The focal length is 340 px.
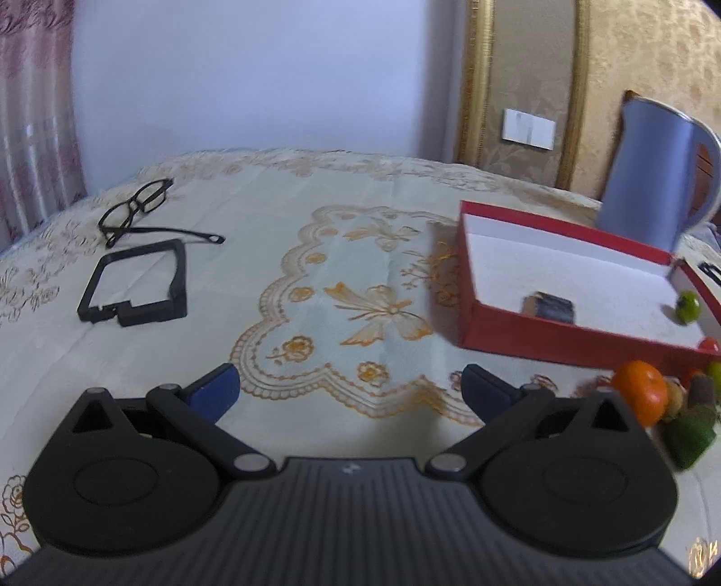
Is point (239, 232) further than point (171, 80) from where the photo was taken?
No

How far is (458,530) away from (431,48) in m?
0.981

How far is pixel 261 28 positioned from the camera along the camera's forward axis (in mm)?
687

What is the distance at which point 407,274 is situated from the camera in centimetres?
25.7

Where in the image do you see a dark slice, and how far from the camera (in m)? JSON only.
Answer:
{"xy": [550, 308], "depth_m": 0.174}

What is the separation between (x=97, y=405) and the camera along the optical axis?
0.071 meters

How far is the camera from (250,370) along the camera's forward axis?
0.170 metres

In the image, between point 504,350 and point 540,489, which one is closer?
point 540,489

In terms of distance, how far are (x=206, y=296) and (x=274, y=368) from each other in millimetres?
88

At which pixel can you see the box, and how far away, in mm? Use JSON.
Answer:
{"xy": [541, 336], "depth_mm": 172}

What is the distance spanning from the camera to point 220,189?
41.8 centimetres

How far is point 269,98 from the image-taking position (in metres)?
0.799

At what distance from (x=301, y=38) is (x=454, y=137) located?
491 mm

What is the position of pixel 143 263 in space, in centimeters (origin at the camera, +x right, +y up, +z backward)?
(-18.3, 2.0, -25.7)

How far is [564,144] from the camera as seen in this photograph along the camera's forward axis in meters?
0.775

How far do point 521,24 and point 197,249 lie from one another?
944 mm

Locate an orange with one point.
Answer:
[640, 397]

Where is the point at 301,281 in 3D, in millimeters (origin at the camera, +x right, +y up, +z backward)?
(-36, 3, -242)

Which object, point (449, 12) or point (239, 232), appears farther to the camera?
point (449, 12)

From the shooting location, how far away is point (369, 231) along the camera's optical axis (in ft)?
1.051
